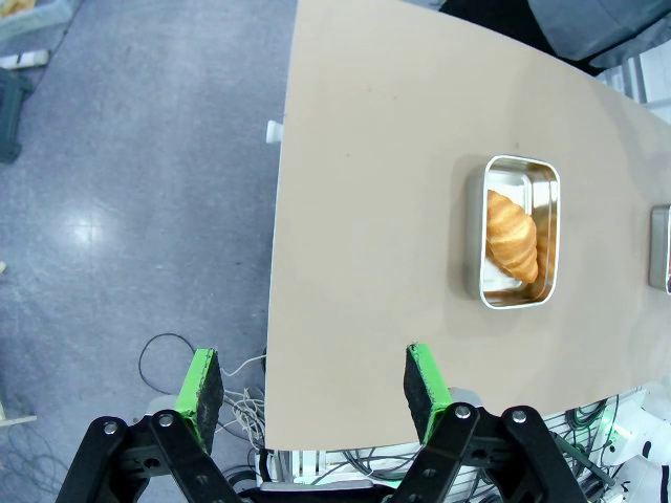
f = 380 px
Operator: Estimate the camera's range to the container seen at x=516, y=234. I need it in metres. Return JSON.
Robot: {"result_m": 0.43}
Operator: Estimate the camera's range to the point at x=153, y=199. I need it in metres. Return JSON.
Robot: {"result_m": 1.24}
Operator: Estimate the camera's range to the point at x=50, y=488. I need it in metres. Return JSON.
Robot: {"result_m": 1.26}
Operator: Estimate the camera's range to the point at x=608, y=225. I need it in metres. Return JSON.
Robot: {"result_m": 0.52}
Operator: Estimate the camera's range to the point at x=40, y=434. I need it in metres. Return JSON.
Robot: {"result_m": 1.23}
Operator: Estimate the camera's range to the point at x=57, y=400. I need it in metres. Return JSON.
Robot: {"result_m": 1.23}
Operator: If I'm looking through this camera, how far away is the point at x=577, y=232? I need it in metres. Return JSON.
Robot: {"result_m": 0.51}
